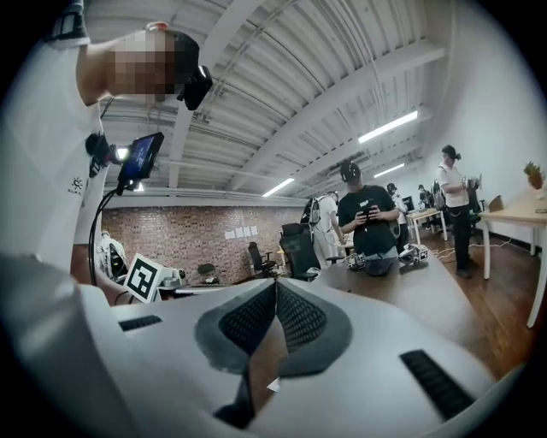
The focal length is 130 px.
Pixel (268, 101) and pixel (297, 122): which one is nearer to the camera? Pixel (268, 101).
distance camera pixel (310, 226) Approx. 185 cm.
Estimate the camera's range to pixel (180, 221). Approx. 291 cm.
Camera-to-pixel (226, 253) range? Approx. 349 cm.
